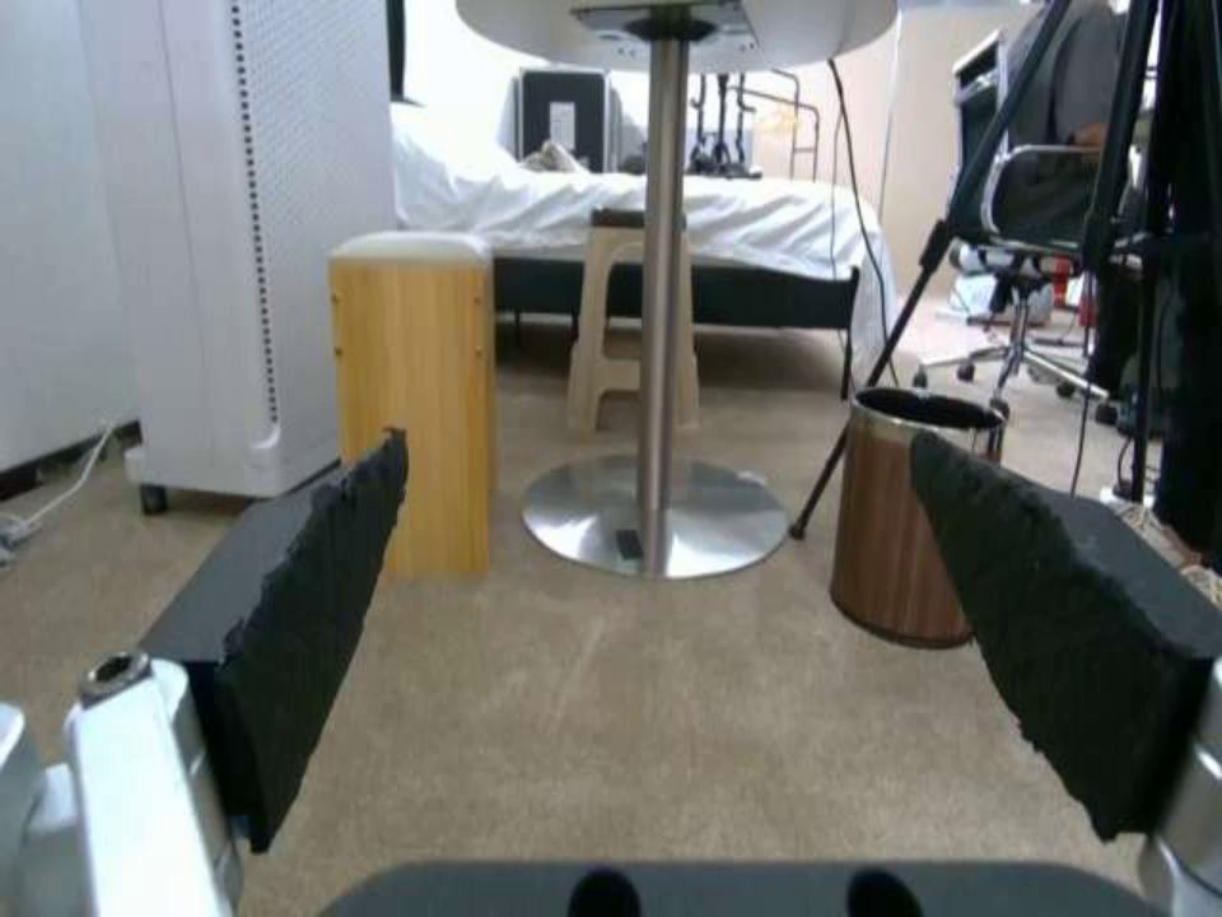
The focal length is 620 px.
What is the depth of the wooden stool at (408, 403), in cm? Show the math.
Actual span ≈ 24.2 cm
Opposite edges: (338, 405), (493, 401)
Span in the image = √((493 − 338)² + (405 − 401)²) = 155 px
Depth = focal length × actual span / span in the image = 620 × 24.2 / 155 = 96.8 cm
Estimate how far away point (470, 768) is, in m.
0.725
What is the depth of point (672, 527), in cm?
121.3
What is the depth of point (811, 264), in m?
2.262
